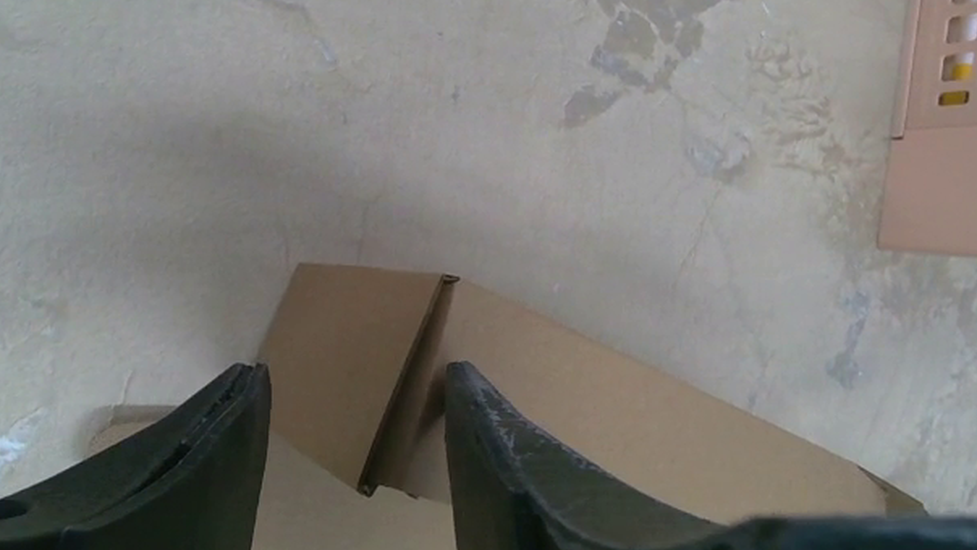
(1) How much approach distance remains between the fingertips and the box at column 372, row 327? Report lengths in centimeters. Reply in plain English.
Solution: 2.2 centimetres more.
